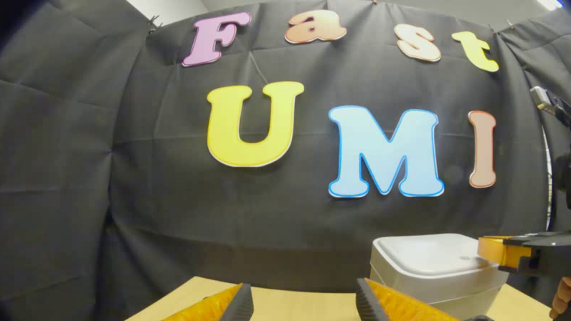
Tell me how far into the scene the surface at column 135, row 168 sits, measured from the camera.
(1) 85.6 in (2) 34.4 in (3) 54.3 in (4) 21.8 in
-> (2) 34.4 in
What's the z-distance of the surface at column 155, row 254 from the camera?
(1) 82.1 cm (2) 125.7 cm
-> (1) 82.1 cm
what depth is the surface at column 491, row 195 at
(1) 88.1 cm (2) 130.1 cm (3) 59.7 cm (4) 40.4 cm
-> (3) 59.7 cm
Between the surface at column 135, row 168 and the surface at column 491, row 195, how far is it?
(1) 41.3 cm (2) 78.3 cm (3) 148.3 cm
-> (3) 148.3 cm
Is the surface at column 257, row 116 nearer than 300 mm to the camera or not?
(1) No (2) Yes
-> (1) No
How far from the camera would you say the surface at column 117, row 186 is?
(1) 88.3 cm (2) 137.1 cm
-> (1) 88.3 cm
